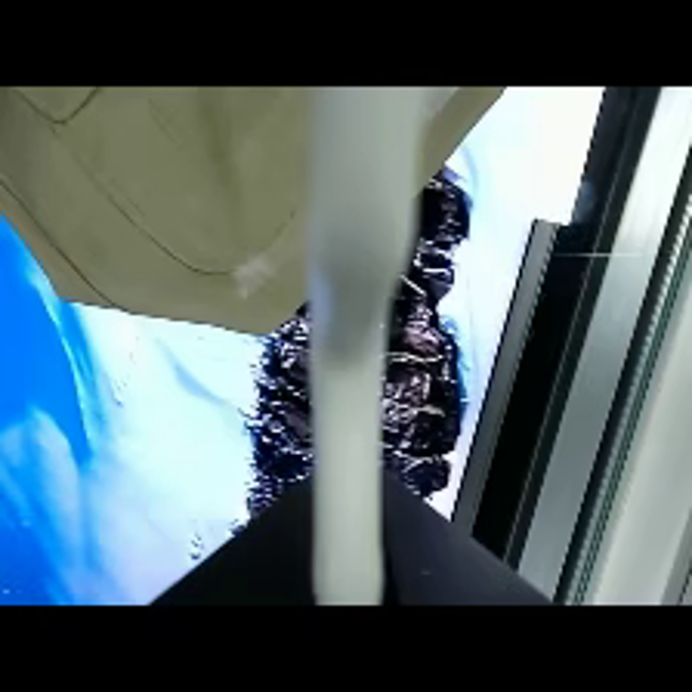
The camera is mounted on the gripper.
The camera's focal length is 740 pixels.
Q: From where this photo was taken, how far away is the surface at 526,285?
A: ~368 mm
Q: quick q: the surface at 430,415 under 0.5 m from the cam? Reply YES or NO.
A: YES
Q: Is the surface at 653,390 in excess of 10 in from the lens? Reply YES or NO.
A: YES
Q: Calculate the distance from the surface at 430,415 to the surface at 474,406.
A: ~23 mm
